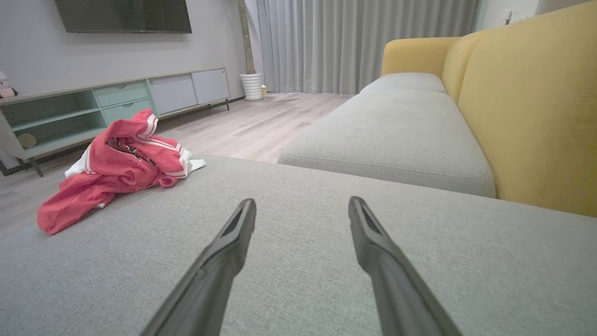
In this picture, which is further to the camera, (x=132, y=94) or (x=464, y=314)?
(x=132, y=94)

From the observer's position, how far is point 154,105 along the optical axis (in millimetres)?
2090

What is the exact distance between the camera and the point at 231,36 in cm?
327.4

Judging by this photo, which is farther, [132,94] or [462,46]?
[132,94]

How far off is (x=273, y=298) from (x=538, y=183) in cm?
53.6

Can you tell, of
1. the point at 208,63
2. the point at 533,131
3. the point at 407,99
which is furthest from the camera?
the point at 208,63

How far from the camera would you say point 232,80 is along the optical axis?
11.272ft

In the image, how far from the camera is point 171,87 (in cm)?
221.6

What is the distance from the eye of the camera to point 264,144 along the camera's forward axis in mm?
1753

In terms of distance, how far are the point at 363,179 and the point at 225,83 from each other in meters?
2.879

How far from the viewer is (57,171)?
1.555 m

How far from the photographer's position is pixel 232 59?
3363mm

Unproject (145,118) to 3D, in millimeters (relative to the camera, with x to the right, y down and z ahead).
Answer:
(-306, -137, 454)

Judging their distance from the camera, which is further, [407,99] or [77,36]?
[77,36]

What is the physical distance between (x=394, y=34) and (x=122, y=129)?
370.5 cm

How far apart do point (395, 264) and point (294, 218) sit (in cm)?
24.8

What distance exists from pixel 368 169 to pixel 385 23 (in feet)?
11.388

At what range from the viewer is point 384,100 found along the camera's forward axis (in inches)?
41.27

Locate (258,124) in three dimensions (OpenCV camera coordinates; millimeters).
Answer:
(-397, -618, 2278)

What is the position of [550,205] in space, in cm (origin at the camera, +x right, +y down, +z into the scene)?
(47.4, 3.6, 40.9)

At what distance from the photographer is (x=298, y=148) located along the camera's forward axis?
680mm

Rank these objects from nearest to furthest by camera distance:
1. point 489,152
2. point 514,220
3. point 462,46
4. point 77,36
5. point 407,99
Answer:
point 514,220 → point 489,152 → point 407,99 → point 462,46 → point 77,36

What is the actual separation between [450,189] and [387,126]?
284mm
